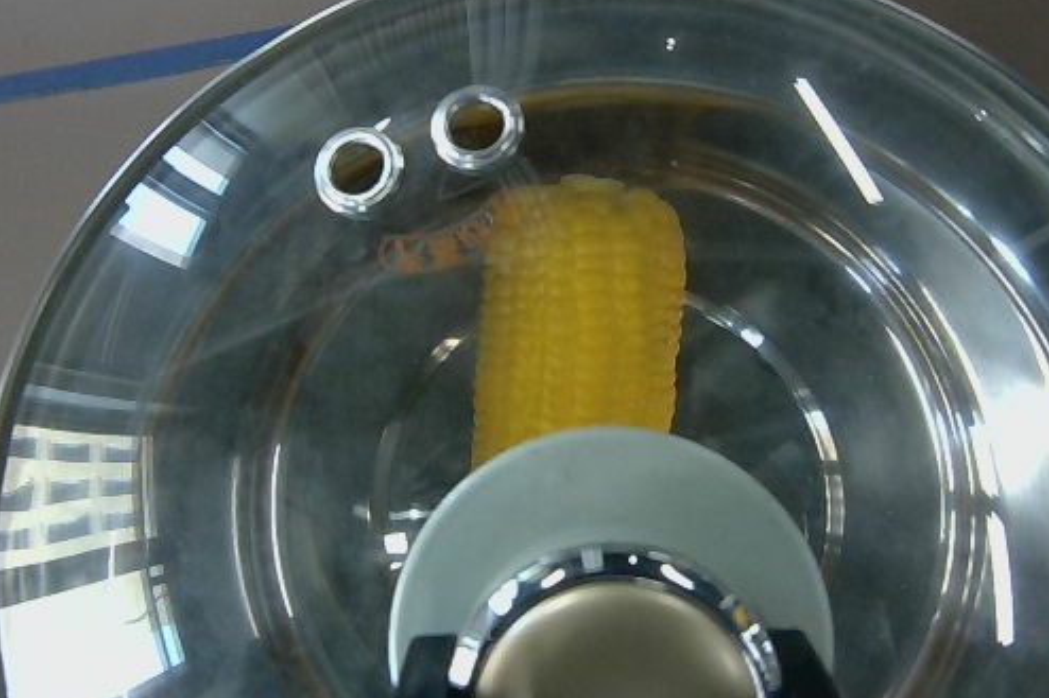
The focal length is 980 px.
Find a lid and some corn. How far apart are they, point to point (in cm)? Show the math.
Lid: pixel (850, 270), depth ≈ 23.7 cm
Corn: pixel (585, 262), depth ≈ 22.4 cm
Gap across the image ≈ 6.5 cm
Depth gap = 23.7 - 22.4 = 1.3 cm
Straight-line distance = √(gap across the image² + depth gap²) = √(6.5² + 1.3²) = 6.6 cm
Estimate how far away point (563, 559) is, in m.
0.138
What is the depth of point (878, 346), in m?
0.242
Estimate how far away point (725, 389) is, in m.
0.274
